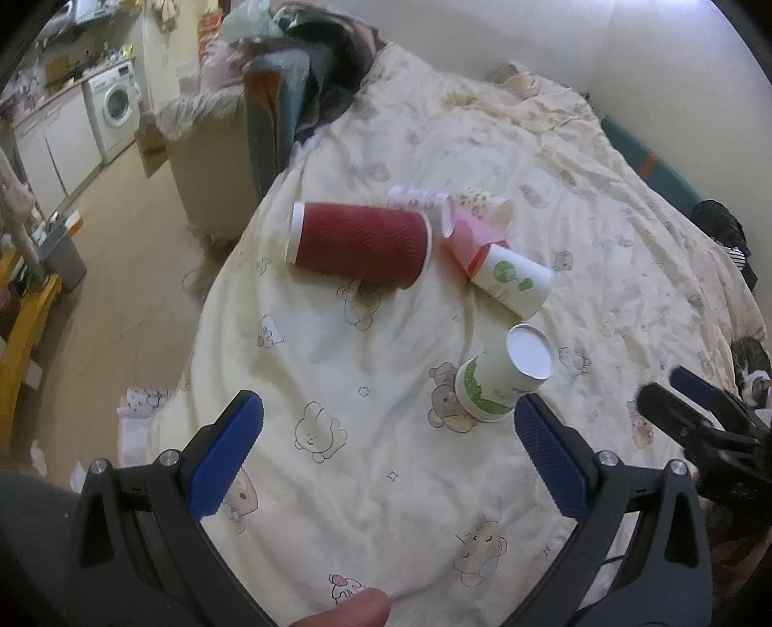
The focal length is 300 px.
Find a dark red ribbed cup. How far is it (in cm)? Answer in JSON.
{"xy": [374, 244], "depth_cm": 26.7}
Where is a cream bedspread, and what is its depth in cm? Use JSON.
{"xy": [443, 519], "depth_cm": 18.0}
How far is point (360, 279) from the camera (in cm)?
30.7
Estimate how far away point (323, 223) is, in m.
0.251
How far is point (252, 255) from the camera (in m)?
0.284
